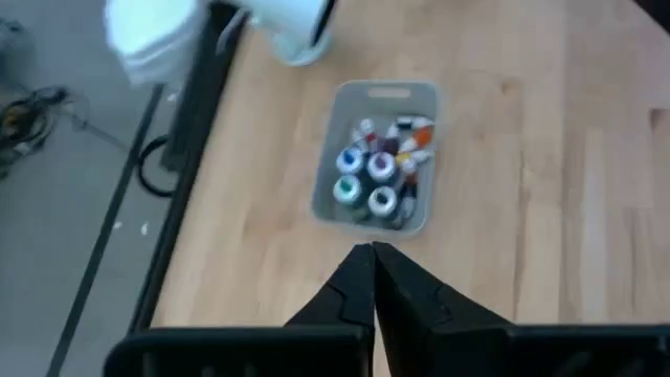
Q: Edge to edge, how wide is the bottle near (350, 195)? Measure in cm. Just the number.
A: 3.1
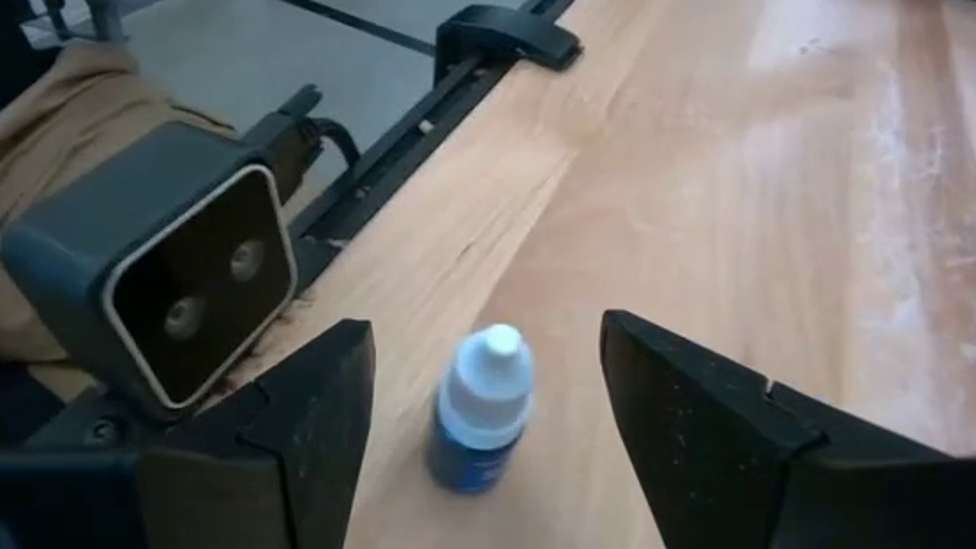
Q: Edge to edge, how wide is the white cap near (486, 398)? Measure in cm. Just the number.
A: 1.7
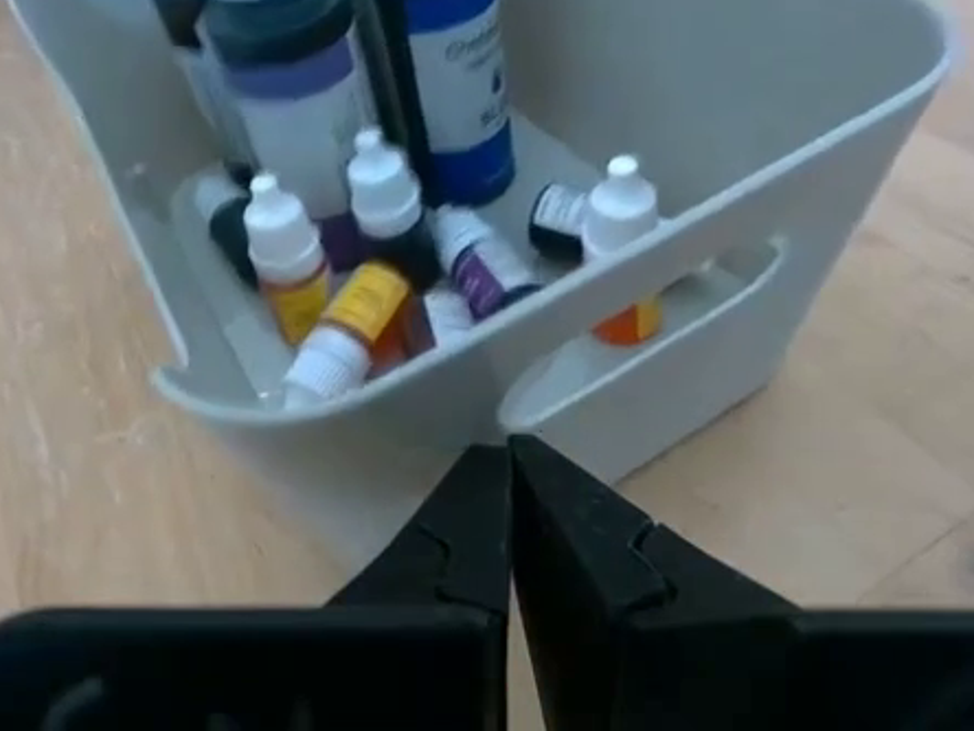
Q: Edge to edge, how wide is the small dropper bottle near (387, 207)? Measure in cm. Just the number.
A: 1.6
